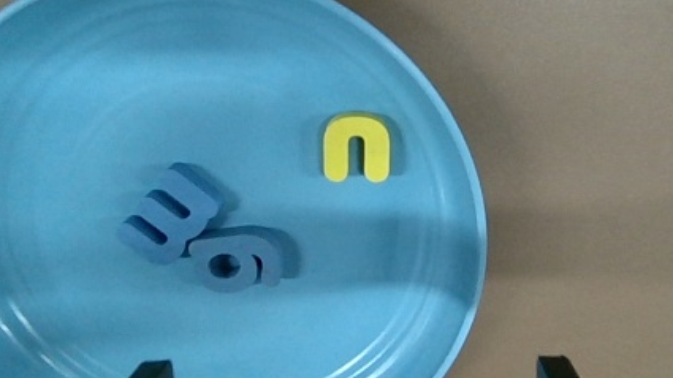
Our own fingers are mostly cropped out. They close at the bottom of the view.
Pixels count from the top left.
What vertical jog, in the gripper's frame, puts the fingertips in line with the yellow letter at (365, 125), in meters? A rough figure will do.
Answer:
0.06 m up.
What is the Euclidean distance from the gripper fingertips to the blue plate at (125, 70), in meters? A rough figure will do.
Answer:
0.13 m.
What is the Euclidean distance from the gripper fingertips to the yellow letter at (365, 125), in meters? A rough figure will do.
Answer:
0.08 m.
